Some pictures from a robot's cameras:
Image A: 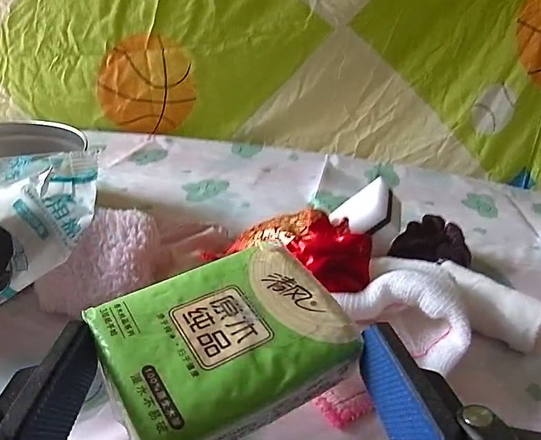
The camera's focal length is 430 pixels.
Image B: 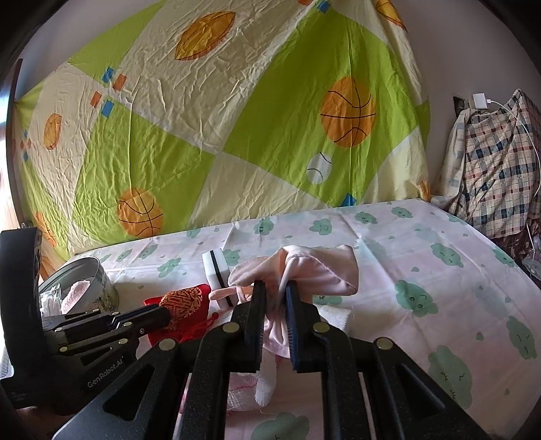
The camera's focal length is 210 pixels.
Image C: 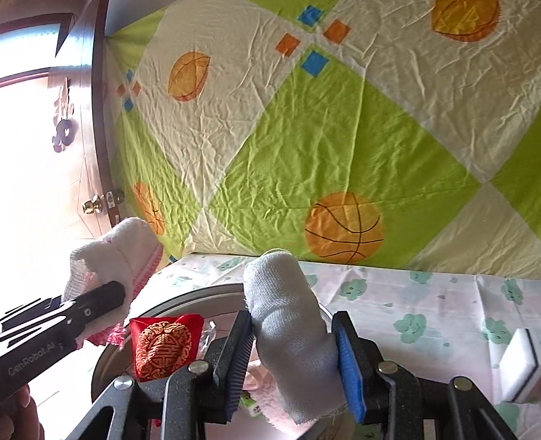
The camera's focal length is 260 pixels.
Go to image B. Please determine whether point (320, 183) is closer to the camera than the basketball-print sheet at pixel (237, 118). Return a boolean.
False
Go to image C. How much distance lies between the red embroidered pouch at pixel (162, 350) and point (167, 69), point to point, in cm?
About 62.0 centimeters.
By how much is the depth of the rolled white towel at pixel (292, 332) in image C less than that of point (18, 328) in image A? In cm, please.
11.0 centimeters.
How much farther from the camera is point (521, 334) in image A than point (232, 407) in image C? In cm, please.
14.6 centimeters.
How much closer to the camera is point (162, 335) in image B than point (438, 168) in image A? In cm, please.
37.6 centimeters.
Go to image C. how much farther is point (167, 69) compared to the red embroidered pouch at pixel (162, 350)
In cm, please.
About 32.4 centimeters.
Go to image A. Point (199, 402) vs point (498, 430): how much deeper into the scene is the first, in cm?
About 2.5 centimeters.
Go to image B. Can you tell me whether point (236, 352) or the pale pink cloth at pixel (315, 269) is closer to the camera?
Point (236, 352).
